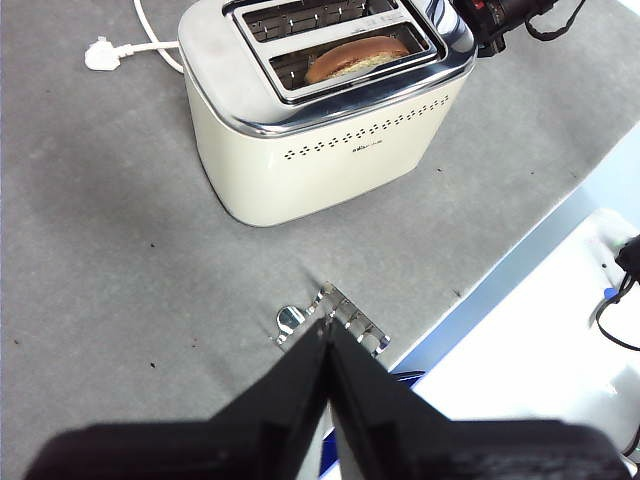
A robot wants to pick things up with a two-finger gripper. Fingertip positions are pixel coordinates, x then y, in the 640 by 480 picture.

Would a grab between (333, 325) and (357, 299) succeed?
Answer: Yes

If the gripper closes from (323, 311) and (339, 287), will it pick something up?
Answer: Yes

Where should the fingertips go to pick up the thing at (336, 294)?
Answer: [[341, 328], [362, 307]]

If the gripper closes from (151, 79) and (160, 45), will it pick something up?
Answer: No

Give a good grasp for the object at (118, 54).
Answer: [[93, 39], [139, 70]]

